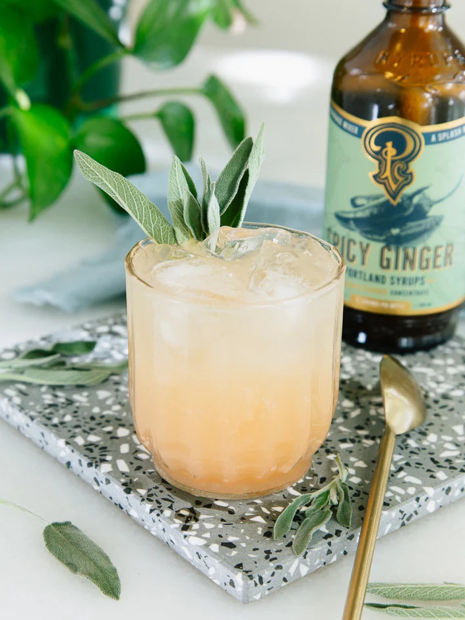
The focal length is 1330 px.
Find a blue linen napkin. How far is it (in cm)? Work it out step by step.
Pixel: (155, 185)
Edge pixels: (13, 296), (320, 190)
Span in the image = sqrt((320 - 13)**2 + (296 - 190)**2) = 325 px
Physical span ~ 18.4 cm
Distance from the camera = focal length * physical span / span in the image = 1330 * 18.4 / 325 = 75.3 cm
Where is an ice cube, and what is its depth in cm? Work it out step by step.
Pixel: (234, 242)
Edge pixels: (203, 247), (266, 237)
Span in the image = sqrt((266 - 203)**2 + (247 - 237)**2) = 64 px
Physical span ~ 2.4 cm
Distance from the camera = focal length * physical span / span in the image = 1330 * 2.4 / 64 = 49.9 cm
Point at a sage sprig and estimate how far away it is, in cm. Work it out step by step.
Pixel: (185, 195)
Edge pixels: (86, 178), (252, 190)
Span in the image = sqrt((252 - 86)**2 + (190 - 178)**2) = 166 px
Physical span ~ 6.4 cm
Distance from the camera = focal length * physical span / span in the image = 1330 * 6.4 / 166 = 51.3 cm
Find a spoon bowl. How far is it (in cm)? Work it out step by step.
Pixel: (400, 397)
Edge pixels: (389, 355), (410, 430)
Span in the image = sqrt((410 - 389)**2 + (430 - 355)**2) = 78 px
Physical span ~ 3.4 cm
Distance from the camera = focal length * physical span / span in the image = 1330 * 3.4 / 78 = 58.0 cm
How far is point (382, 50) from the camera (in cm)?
61.3
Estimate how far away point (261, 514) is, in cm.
50.8
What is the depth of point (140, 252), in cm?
52.0
